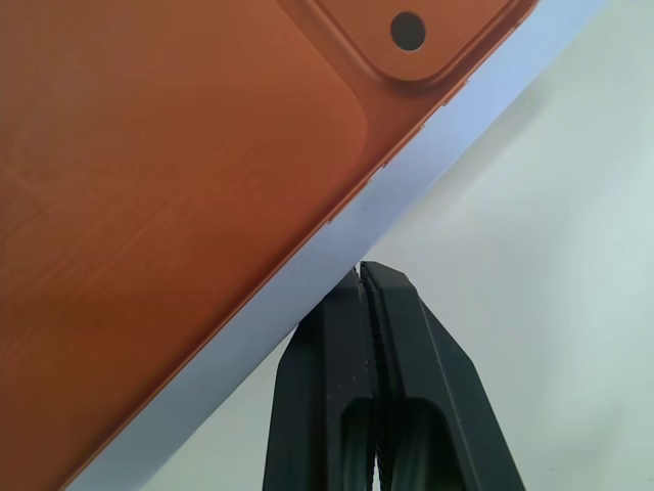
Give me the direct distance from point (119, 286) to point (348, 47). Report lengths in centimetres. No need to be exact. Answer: Point (348, 47) lies at a distance from point (119, 286) of about 7 cm.
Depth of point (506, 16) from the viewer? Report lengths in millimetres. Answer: From the viewpoint of this photo, point (506, 16) is 80 mm away.
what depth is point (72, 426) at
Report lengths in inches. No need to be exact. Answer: The estimated depth of point (72, 426) from the camera is 3 in.
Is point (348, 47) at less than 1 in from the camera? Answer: no
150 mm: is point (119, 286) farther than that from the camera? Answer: no
